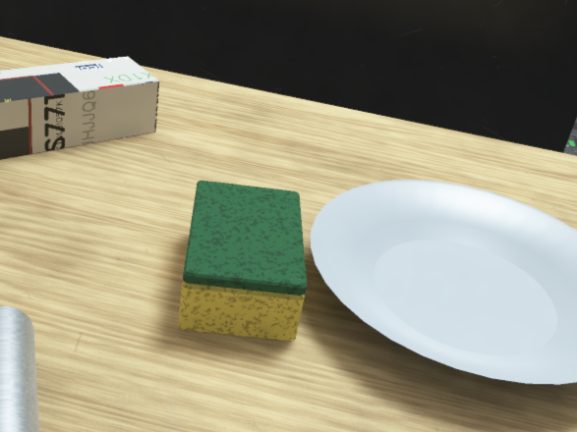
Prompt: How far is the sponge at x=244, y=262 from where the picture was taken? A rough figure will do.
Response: Maybe 35 centimeters.

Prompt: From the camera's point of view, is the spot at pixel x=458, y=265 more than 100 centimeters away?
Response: No.

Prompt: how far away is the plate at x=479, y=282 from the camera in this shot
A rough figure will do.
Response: About 42 centimeters.

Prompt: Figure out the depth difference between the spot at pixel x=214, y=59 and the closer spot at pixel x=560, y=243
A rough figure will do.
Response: Around 40 centimeters deeper.

